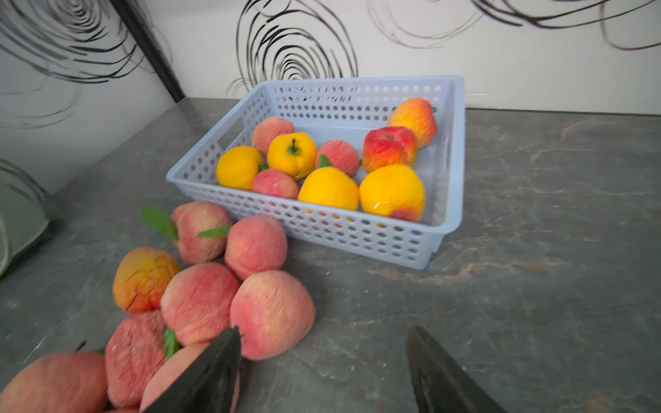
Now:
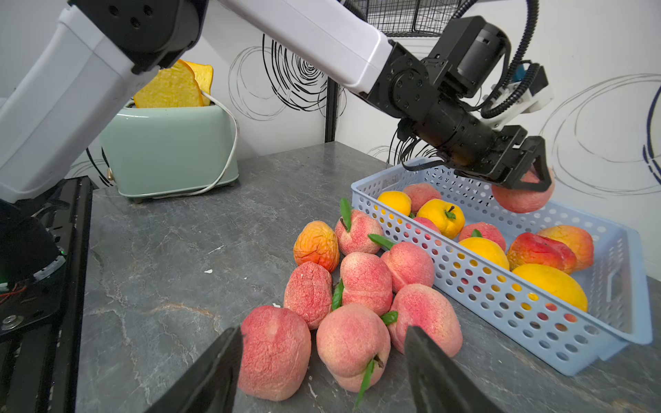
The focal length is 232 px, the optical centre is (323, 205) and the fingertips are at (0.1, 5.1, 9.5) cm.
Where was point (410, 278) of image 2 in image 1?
[251, 265]
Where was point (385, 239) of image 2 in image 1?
[223, 225]
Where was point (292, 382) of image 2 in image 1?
out of view
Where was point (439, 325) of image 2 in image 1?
[267, 327]
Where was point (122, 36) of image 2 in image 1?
out of view
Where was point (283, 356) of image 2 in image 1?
out of view
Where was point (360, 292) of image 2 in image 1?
[188, 328]
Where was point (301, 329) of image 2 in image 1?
out of view
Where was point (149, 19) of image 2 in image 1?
out of view
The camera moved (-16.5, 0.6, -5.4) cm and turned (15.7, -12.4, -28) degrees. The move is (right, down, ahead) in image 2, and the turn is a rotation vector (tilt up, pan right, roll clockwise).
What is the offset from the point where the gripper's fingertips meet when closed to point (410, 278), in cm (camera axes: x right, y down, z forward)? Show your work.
In image 1: (251, 265)
Lens distortion: small
Without the rotation = (251, 265) rotated by (-15.7, 12.4, 28) degrees = (262, 299)
Shift in x = 262 - 410 = -148 px
Pixels from centre = 262 - 323 = -61 px
Depth = (focal length · move right - pixels from centre · move ahead) / shift = (232 · (-16.5) - (-61) · (-5.4)) / (-148) = (-3828 - 329.4) / (-148) = -4157.4 / (-148) = 28.1 cm
Right of the camera ≈ 10.6 cm
Down from the camera ≈ 8.3 cm
From the fingertips = (right, down, depth) - fingertips = (10.6, 8.3, 28.1) - (0.1, 5.1, 9.5) = (10.5, 3.2, 18.6) cm
Between the fingers? no
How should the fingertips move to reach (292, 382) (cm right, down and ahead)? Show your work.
In image 1: out of view, so can't triangulate
Depth ≈ 19.5 cm
Right of the camera ≈ -2.6 cm
Down from the camera ≈ 13.9 cm
From the fingertips = (right, down, depth) - fingertips = (-2.6, 13.9, 19.5) - (0.1, 5.1, 9.5) = (-2.7, 8.8, 10.0) cm
Between the fingers? no
